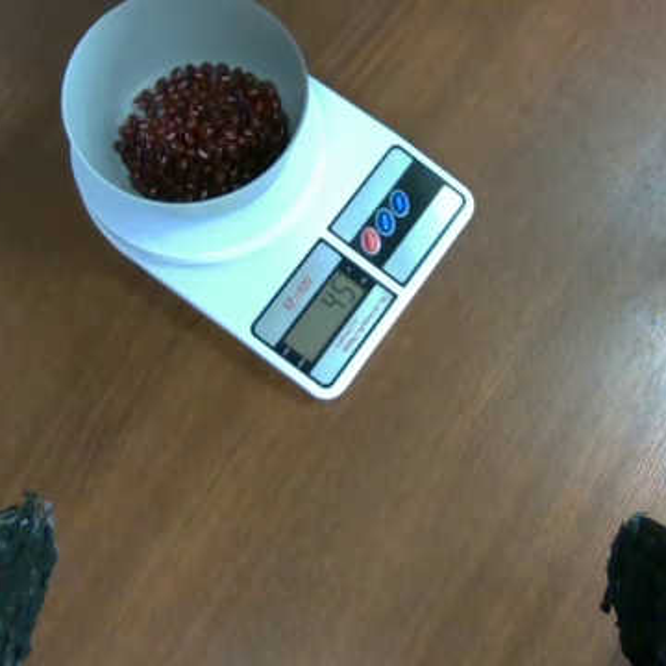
Measured at the fingertips, my distance to the white scale located at (400, 259) is 26.8cm.
Ignoring sideways offset, the grey display located at (345, 309) is ahead of the fingertips along the gripper's axis by 24.3cm.
The horizontal offset in the image from the tool tip to the grey display located at (345, 309) is 0.2cm right.
